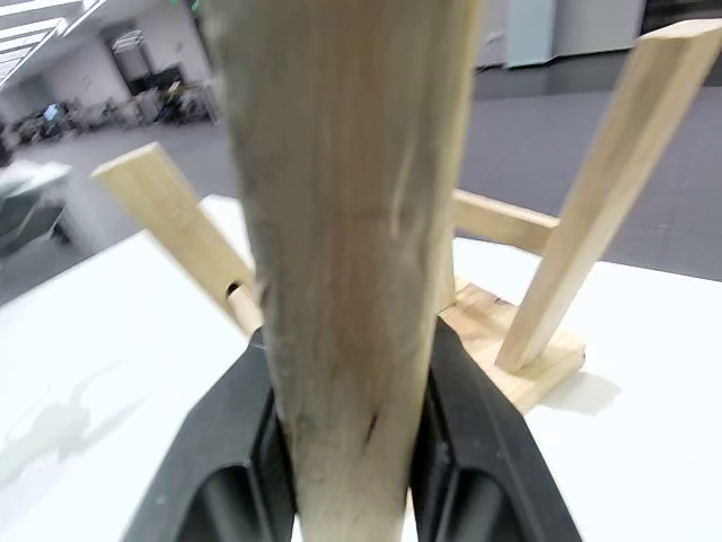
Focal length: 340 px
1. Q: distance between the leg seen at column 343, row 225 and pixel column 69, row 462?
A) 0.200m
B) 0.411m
B
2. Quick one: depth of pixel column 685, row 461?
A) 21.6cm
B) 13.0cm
A
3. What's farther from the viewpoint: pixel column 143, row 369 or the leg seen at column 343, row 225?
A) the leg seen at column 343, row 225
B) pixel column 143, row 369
B
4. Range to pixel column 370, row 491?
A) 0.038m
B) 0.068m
B
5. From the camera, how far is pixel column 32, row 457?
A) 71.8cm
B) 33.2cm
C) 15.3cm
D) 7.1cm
B
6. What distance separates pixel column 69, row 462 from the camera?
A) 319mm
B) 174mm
A
